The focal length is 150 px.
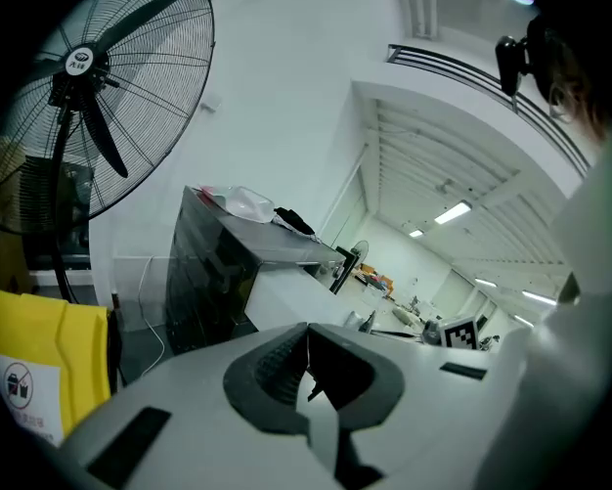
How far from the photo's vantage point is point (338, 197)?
2.20 meters

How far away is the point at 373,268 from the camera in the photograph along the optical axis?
5434mm

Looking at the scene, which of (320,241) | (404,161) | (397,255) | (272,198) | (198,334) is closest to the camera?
(198,334)

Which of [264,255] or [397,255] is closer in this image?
[264,255]

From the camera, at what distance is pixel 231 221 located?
32.2 cm

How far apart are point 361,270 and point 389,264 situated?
1128 millimetres

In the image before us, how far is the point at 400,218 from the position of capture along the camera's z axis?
4605mm

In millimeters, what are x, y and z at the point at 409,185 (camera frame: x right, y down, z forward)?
(2177, -1275, 2648)

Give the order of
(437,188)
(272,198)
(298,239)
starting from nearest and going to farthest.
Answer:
(298,239) → (272,198) → (437,188)

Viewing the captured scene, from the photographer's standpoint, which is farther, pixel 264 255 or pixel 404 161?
pixel 404 161

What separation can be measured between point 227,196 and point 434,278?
264.86 inches

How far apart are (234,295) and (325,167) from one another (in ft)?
5.41

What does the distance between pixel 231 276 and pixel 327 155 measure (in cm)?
162.5

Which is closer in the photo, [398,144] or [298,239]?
[298,239]

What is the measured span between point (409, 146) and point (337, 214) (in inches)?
72.92

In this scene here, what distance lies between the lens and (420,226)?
396.0 centimetres

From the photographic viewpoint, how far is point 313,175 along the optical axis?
4.771ft

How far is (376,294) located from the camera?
4563mm

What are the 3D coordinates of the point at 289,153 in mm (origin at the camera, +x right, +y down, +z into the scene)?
(-126, -725, 1055)

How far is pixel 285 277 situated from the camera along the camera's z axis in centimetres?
28.9

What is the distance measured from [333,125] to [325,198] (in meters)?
0.89

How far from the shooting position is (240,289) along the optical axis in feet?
0.78

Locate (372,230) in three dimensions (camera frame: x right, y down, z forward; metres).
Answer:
(2.639, -0.588, 5.527)
